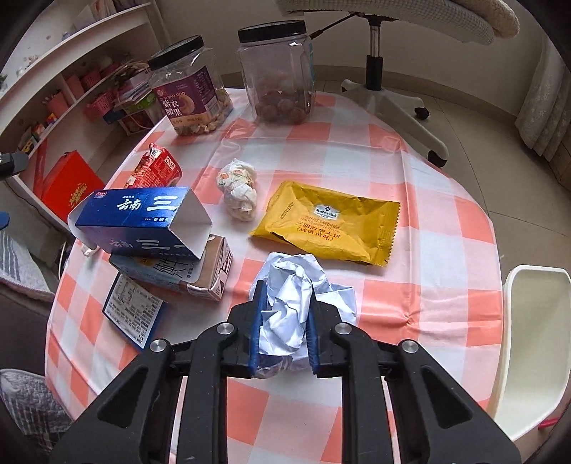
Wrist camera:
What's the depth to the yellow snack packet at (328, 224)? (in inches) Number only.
8
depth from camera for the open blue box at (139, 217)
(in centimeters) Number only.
13
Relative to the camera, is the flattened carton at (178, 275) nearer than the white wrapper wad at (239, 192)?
yes
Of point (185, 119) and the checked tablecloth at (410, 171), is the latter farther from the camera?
no
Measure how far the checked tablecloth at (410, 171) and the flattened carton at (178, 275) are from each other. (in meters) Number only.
0.26
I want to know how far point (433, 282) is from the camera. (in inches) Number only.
6
